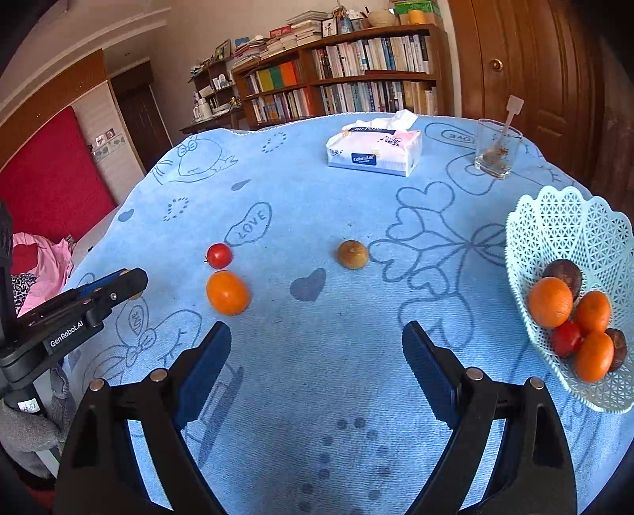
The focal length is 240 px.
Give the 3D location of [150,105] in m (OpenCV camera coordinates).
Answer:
(-3.325, -3.118, 3.355)

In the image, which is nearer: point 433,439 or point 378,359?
point 433,439

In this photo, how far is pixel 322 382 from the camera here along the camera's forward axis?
0.497 ft

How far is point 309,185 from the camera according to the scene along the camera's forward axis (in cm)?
32.6

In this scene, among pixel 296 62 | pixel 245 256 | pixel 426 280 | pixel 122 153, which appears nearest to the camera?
pixel 426 280

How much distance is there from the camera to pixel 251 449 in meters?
0.12

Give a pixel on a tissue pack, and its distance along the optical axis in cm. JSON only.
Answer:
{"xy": [374, 148], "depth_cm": 29.5}

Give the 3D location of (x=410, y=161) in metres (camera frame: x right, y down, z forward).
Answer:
(0.126, -0.130, 0.286)

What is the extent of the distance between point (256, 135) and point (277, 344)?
511mm

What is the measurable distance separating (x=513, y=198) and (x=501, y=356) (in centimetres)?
21.5

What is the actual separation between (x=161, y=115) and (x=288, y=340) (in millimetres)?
5537

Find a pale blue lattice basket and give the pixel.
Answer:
(570,222)

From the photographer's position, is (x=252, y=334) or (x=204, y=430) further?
(x=252, y=334)

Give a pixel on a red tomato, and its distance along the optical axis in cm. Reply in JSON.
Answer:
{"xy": [218, 255], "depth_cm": 24.3}

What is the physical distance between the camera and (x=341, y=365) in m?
0.16

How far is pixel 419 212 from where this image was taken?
0.24 m

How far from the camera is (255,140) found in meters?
0.51

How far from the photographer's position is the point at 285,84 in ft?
4.68

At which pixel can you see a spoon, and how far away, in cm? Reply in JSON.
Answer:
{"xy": [497, 148], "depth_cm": 24.3}

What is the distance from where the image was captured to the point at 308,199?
0.30m

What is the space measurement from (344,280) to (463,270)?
0.349ft
